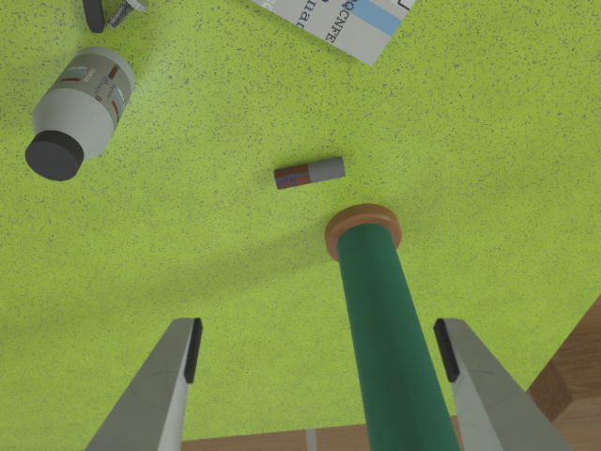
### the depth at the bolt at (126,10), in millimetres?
About 303mm.

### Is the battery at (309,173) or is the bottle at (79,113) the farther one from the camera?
The battery.

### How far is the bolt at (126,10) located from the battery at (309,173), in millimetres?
About 202mm.

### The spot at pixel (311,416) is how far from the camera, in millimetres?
About 879mm.

